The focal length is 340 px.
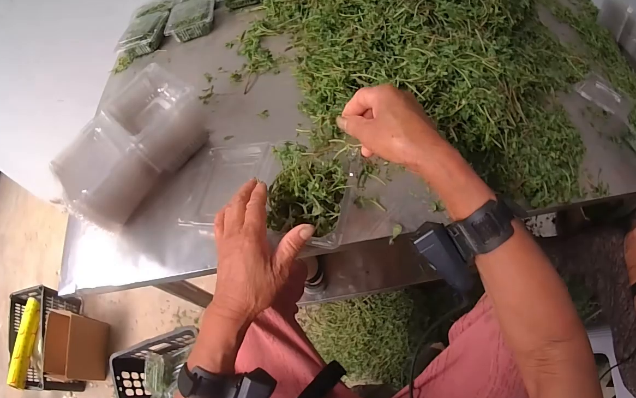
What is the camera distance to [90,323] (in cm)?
107.1

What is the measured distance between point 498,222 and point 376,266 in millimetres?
793

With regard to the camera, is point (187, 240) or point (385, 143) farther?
point (187, 240)

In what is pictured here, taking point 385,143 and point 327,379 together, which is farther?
point 327,379

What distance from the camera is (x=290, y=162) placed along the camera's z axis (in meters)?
0.42

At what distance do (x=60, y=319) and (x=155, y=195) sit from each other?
1016 mm

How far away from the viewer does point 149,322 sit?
1.17 meters

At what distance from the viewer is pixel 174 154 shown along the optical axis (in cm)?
46.3

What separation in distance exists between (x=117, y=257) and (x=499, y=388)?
54.2 cm

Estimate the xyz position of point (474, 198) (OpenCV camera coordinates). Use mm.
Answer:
(130, -4, 258)

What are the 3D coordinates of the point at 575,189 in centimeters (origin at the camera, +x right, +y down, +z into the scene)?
(40.1, -3.5, 41.2)

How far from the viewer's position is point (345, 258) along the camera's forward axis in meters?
1.02

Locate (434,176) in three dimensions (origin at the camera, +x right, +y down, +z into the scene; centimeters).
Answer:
(9.7, -2.1, 27.0)

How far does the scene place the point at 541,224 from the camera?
1.03 metres

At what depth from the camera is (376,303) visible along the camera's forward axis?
109.5cm

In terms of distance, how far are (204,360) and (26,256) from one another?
212.6 cm

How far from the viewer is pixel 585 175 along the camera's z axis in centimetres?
42.1

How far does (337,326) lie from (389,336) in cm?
18.6

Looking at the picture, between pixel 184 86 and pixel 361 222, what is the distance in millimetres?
300

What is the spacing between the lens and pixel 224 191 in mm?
473
